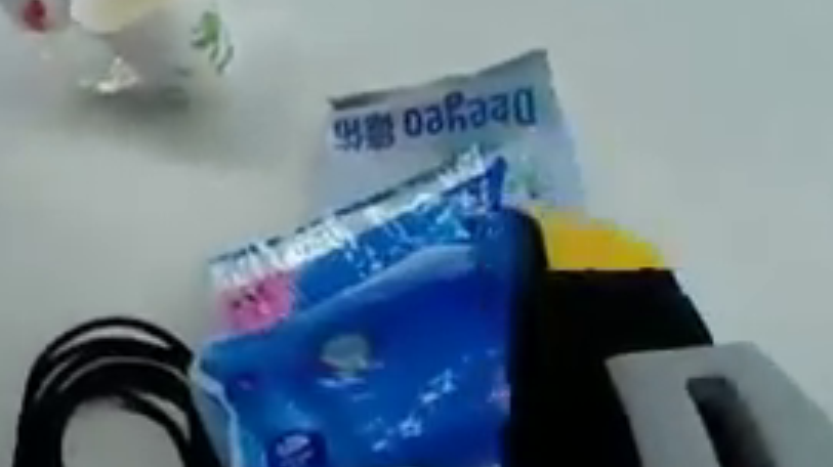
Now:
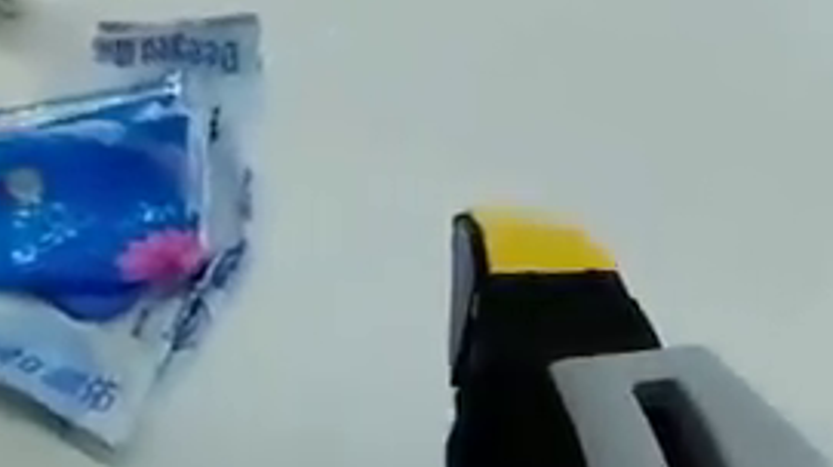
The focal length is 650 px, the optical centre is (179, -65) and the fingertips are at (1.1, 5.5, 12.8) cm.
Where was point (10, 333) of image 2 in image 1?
out of view
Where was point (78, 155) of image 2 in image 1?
[413, 299]
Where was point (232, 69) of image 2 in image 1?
[529, 120]
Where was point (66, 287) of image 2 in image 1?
[451, 448]
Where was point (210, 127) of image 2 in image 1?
[533, 201]
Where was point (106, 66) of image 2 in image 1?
[358, 153]
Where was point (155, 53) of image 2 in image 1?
[423, 125]
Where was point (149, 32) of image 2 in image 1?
[407, 99]
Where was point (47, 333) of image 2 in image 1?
out of view
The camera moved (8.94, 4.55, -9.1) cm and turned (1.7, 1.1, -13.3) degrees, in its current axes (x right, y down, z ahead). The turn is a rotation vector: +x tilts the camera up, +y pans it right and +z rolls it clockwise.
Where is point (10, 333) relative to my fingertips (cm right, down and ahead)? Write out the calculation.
Match in image 1: out of view, so can't triangulate
Depth by eye ≈ 22.6 cm
Right of the camera ≈ -7.0 cm
Down from the camera ≈ 16.5 cm
From the fingertips = (right, down, depth) - fingertips = (-7.0, 16.5, 22.6) - (1.1, 5.5, 12.8) = (-8.1, 11.0, 9.8) cm
Is that point where the fingertips would close? no
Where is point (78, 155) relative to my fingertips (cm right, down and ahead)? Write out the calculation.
Match in image 1: (413, 299)
Lens distortion: too large to triangulate
Depth by eye ≈ 27.1 cm
Right of the camera ≈ -4.4 cm
Down from the camera ≈ 9.6 cm
From the fingertips = (right, down, depth) - fingertips = (-4.4, 9.6, 27.1) - (1.1, 5.5, 12.8) = (-5.5, 4.1, 14.3) cm
Is that point where the fingertips would close? no
